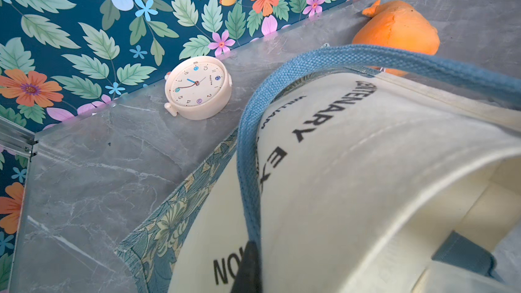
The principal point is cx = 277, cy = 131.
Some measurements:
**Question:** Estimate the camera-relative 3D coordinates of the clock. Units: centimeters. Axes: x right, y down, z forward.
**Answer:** (-13.6, -9.3, 40.5)

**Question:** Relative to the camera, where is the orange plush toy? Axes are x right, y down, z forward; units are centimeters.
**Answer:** (20.2, -15.4, 32.0)

